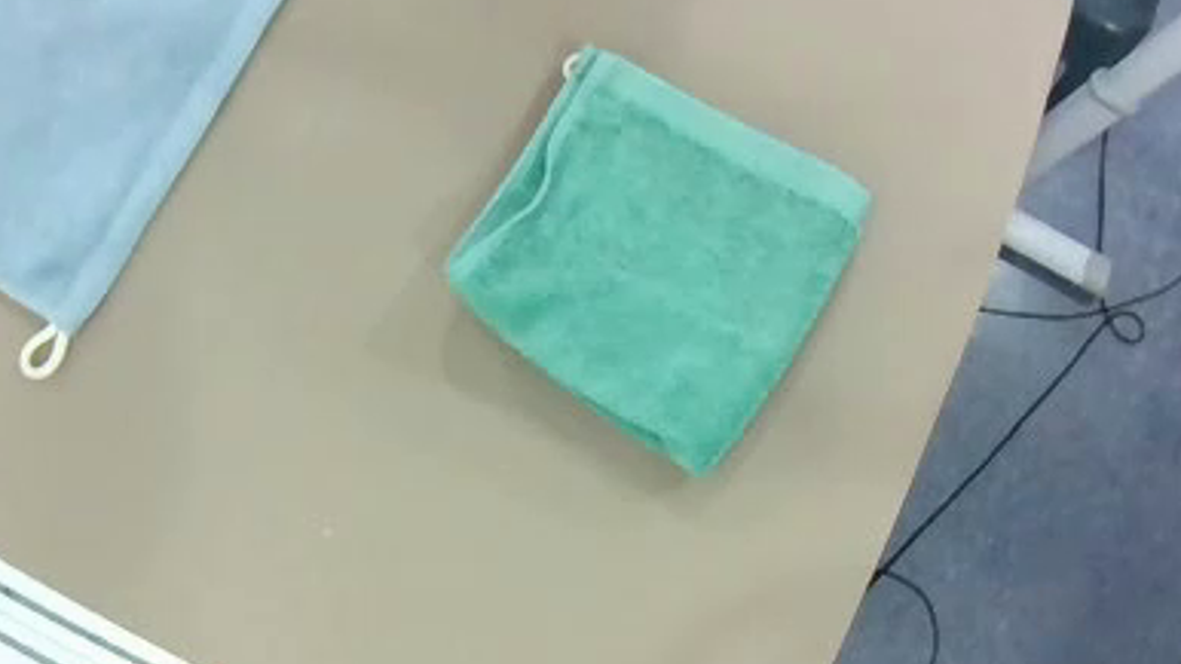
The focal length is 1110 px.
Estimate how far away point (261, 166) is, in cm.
58.8
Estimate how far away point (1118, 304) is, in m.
1.516
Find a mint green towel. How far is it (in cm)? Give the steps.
Pixel: (659, 255)
Endpoints: (519, 166), (800, 344)
Apparent size = √((800 − 519)² + (344 − 166)²) = 333 px
True size ≈ 17.2 cm
Depth = focal length × true size / apparent size = 1110 × 17.2 / 333 = 57.3 cm
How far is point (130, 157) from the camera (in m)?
0.587
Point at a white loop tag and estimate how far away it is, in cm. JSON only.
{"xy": [47, 347], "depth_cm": 57.4}
